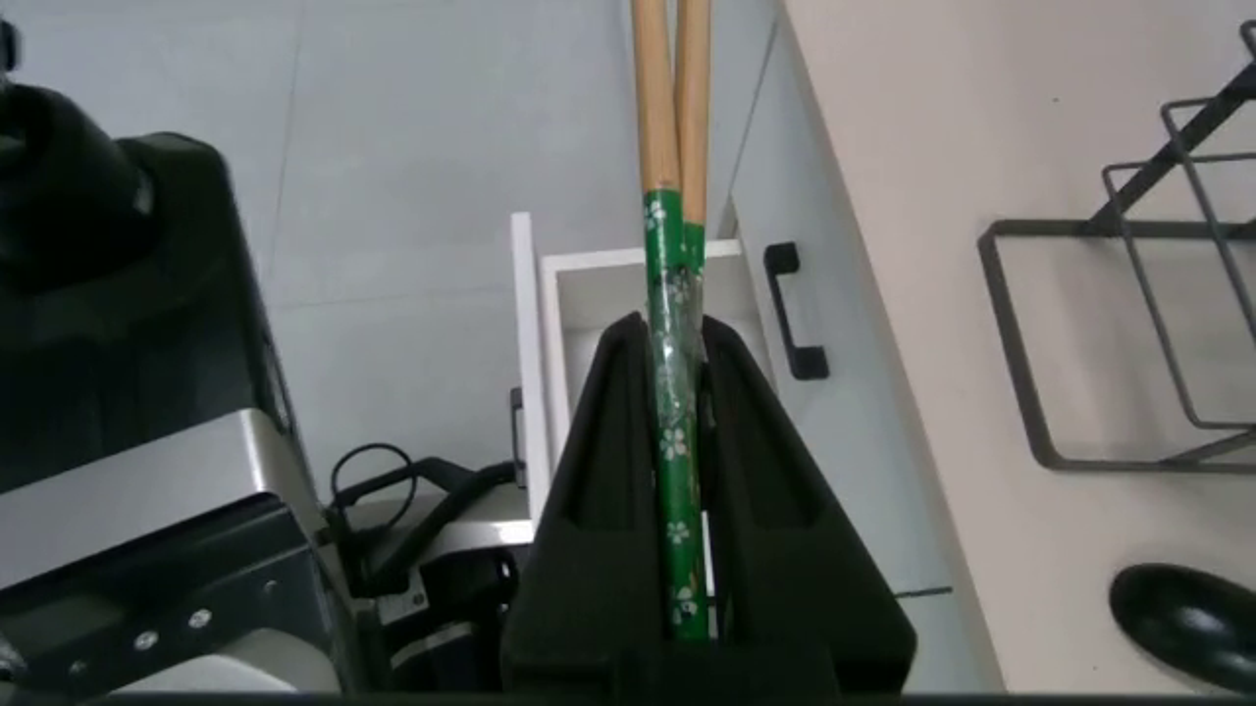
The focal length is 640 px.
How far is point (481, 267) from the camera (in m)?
1.10
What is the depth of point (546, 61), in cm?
125.4
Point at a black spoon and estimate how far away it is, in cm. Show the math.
Pixel: (1188, 618)
Endpoints: (1173, 667), (1205, 572)
Span in pixels = sqrt((1205 - 1173)^2 + (667 - 572)^2) = 100 px
Actual span: about 3.2 cm
Depth = focal length * actual span / span in pixels = 640 * 3.2 / 100 = 20.5 cm
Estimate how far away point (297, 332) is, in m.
1.10
